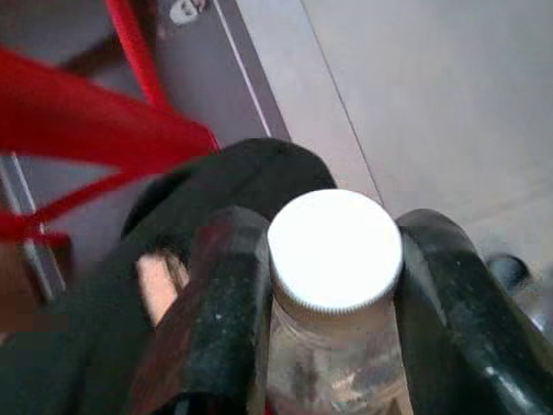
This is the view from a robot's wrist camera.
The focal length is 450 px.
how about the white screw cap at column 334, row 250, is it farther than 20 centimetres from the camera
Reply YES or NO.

NO

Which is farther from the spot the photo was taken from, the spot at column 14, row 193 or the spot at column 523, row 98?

spot at column 14, row 193

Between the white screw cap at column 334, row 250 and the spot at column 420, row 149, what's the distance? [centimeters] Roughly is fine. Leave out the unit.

57

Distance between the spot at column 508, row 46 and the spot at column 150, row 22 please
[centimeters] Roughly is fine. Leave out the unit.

53

